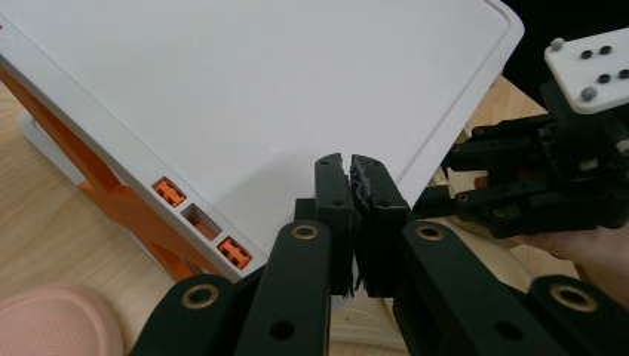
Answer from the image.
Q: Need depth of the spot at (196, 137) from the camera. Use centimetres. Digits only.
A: 11.1
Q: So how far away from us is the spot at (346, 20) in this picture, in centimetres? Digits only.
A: 16.5
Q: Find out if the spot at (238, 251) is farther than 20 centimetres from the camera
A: No
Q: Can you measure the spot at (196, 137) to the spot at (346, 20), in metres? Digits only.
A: 0.103
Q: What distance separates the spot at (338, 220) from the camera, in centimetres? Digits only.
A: 7.7
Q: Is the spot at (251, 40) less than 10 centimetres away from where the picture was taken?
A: No
